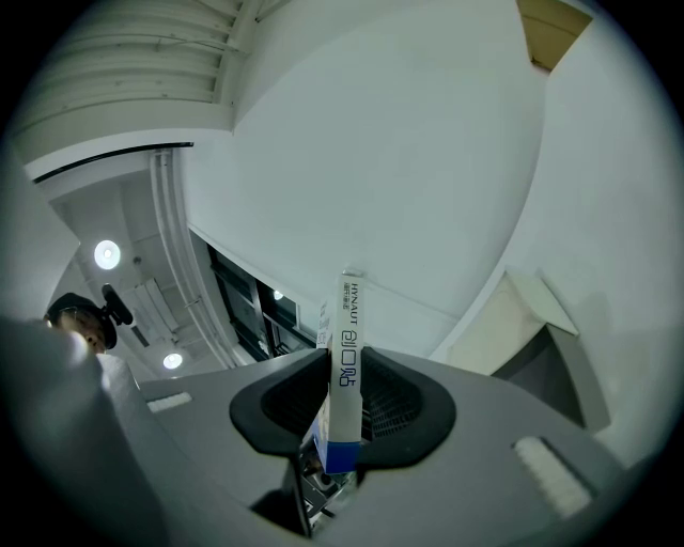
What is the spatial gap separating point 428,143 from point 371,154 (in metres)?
0.203

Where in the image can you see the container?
(550, 359)

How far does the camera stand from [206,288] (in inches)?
119.46

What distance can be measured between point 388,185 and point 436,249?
28.9 centimetres

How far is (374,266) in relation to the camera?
0.694m

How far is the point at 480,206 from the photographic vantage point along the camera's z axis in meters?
0.414

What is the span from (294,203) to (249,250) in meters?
0.659

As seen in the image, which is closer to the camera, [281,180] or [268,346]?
[281,180]

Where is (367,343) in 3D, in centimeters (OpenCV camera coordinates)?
(10.6, 41.5, 88.3)

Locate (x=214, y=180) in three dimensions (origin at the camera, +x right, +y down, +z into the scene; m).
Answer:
(-1.202, -0.819, 1.095)

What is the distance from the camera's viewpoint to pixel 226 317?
3.660m

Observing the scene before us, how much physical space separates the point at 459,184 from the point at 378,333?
75.4 cm

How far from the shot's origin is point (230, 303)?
3.432 meters

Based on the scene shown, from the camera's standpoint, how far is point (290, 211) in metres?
0.806

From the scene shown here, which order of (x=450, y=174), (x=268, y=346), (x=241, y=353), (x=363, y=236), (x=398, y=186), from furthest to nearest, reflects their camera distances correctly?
(x=241, y=353) > (x=268, y=346) > (x=363, y=236) > (x=398, y=186) > (x=450, y=174)

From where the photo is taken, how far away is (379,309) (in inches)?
30.00

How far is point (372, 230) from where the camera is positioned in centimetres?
63.6

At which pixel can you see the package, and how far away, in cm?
(347, 352), 10.3 cm

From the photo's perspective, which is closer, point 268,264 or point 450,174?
point 450,174
